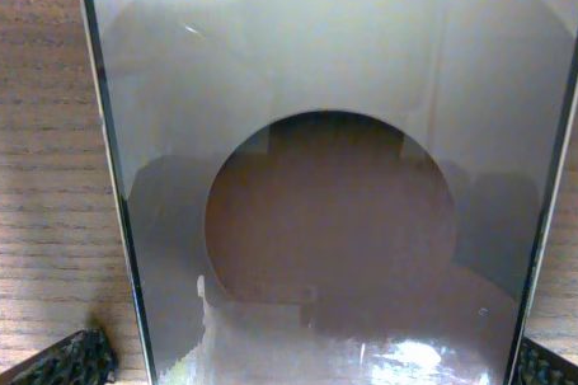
the phone @ [337, 116] relative to the jaws, all three axes please
(Unit: cm) Tell me briefly. Answer: Travel 0.6 cm right, 5.5 cm up and 0.2 cm forward.
